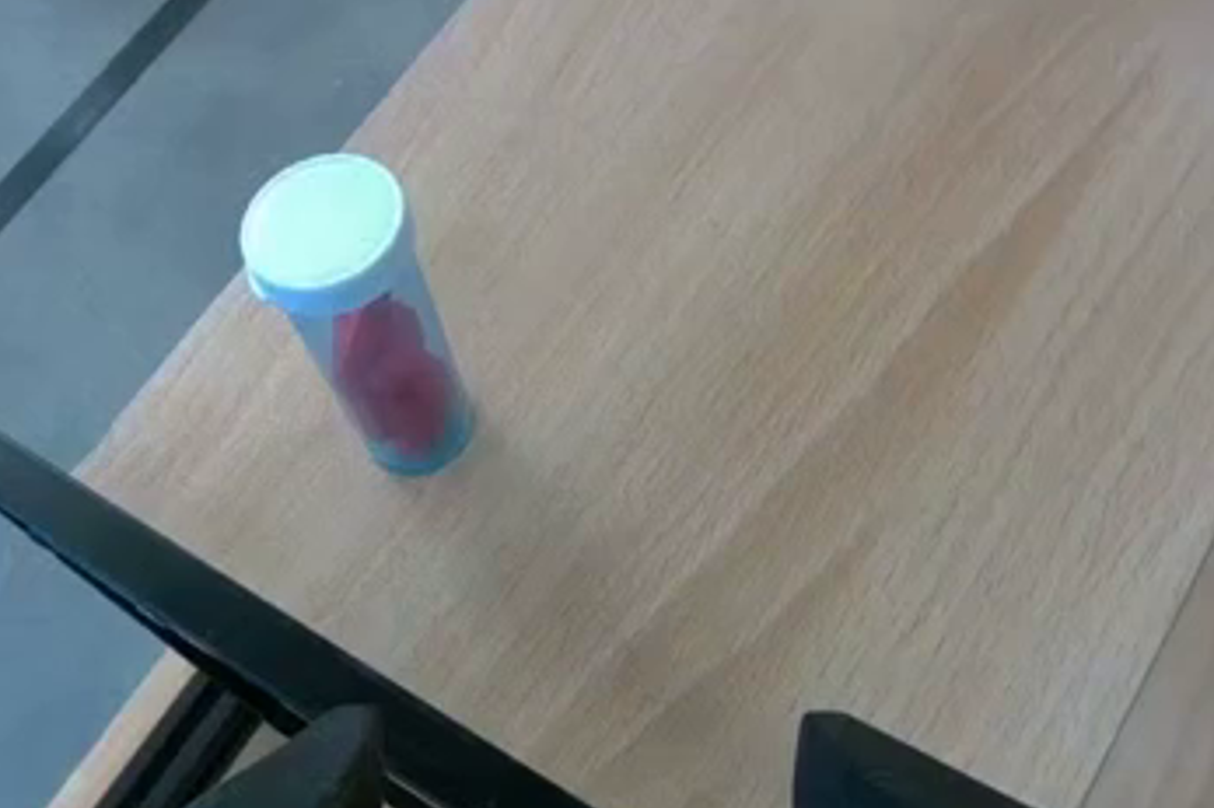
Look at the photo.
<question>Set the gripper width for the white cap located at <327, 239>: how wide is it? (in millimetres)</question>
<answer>Something like 26 mm.</answer>
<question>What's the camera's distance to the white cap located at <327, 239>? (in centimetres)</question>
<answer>It's 16.9 cm away.</answer>
